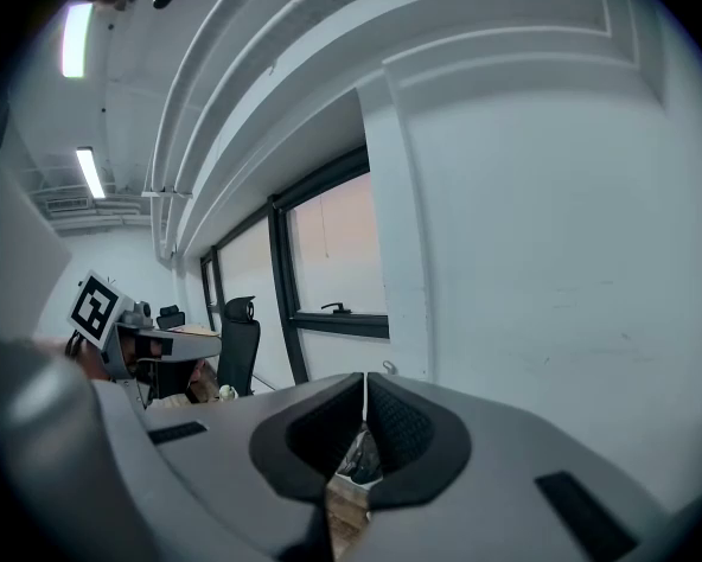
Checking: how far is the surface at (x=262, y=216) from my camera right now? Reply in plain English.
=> 54.1 inches or so.
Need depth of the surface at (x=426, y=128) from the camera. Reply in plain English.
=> The camera is 14.9 inches from the surface at (x=426, y=128).
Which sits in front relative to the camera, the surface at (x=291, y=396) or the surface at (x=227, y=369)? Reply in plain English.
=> The surface at (x=291, y=396) is nearer the lens.
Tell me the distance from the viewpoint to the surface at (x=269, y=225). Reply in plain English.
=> The camera is 47.3 inches from the surface at (x=269, y=225).
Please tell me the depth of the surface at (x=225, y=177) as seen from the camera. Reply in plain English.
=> It's roughly 44.8 inches from the lens.
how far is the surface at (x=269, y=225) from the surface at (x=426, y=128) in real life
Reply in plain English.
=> It comes to 44.6 inches.
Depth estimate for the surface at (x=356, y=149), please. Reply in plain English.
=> The camera is 30.6 inches from the surface at (x=356, y=149).
